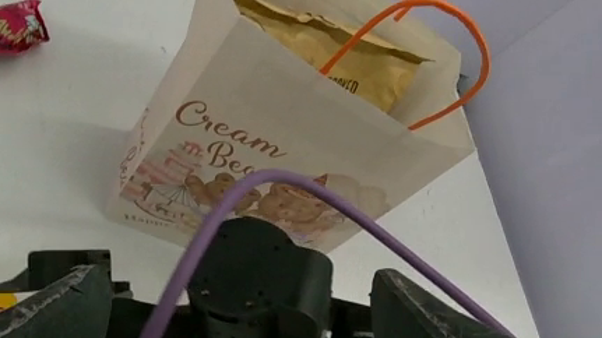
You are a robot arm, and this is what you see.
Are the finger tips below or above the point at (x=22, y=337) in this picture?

above

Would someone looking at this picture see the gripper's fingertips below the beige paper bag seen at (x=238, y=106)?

yep

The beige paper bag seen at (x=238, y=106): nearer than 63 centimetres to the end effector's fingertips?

yep

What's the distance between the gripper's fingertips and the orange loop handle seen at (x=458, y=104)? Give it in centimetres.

roughly 32.6 centimetres

